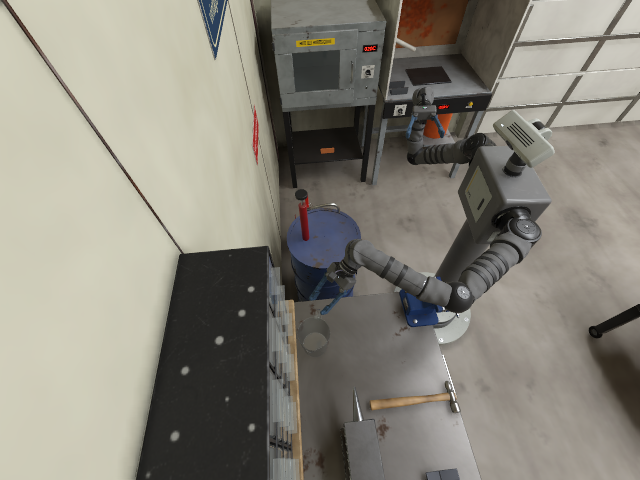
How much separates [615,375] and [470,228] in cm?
161.5

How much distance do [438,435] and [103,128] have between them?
4.089 feet

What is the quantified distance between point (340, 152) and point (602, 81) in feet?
8.620

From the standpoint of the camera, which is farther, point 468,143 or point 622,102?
point 622,102

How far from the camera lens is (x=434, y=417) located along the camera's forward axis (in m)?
1.097

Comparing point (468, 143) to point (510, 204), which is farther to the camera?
point (468, 143)

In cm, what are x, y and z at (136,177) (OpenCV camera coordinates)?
(-26.1, -8.9, 44.6)

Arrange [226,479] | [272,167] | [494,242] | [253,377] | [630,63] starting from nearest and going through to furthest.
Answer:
[226,479]
[253,377]
[494,242]
[272,167]
[630,63]

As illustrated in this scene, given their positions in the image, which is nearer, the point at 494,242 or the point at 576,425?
the point at 494,242

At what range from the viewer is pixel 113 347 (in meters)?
0.361

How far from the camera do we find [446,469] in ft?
3.320

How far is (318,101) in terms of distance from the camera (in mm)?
2266

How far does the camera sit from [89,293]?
1.084 ft

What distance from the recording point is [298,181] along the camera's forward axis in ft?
9.960

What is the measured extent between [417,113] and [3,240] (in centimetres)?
143.3

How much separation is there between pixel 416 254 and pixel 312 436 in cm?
174.5

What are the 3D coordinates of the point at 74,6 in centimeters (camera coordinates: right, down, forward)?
(-27.4, -26.0, 35.0)

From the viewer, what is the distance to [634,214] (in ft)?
8.846

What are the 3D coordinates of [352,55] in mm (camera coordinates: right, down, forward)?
(211, -1195, 2031)

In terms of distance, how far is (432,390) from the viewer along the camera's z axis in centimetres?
114.7

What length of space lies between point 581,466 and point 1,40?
2.628 meters

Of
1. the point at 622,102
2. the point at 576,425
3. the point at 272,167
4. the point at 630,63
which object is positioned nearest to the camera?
the point at 576,425

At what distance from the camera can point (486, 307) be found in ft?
7.373
